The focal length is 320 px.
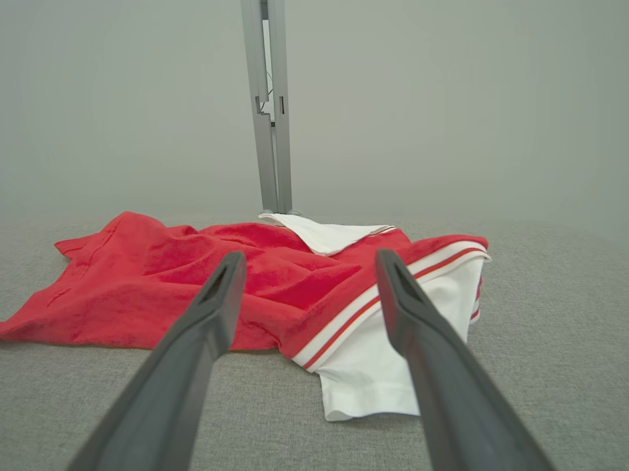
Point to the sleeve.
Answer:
(392,358)

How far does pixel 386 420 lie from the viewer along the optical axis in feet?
0.687

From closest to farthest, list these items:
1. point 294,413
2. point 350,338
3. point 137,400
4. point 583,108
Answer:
point 137,400
point 294,413
point 350,338
point 583,108

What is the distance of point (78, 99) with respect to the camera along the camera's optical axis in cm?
69.1

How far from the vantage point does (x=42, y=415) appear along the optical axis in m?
0.206

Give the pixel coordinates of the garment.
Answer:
[251,288]

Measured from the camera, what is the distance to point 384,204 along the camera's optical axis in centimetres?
76.0

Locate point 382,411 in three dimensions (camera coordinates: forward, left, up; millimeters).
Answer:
(205, -43, -111)

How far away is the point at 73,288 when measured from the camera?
28.4 centimetres

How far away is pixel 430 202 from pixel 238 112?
18.59 inches

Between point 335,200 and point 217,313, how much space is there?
69.7cm

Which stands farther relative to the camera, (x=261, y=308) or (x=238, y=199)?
(x=238, y=199)

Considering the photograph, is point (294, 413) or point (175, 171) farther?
point (175, 171)

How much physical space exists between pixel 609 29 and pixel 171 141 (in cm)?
87.7

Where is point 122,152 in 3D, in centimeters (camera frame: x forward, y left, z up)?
(74.5, 46.0, 20.0)

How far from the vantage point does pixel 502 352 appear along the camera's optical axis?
0.846 ft

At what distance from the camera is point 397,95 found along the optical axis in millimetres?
645

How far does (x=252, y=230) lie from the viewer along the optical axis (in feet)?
1.217

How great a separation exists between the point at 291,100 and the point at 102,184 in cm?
53.1
